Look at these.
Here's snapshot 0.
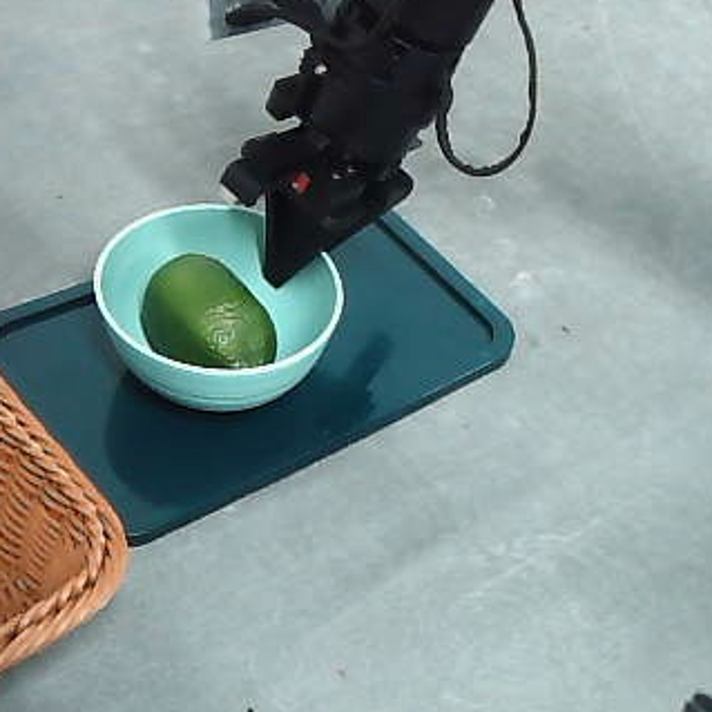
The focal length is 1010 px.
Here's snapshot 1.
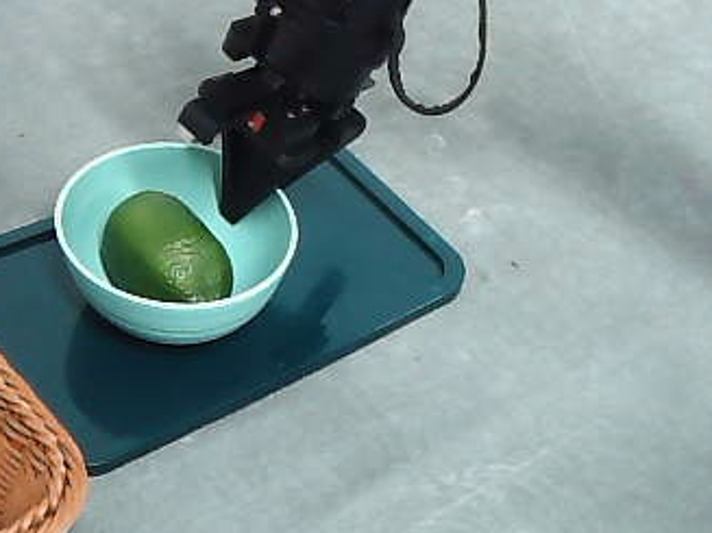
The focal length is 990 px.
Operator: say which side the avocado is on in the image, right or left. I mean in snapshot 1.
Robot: left
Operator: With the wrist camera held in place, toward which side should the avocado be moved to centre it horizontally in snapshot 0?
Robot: right
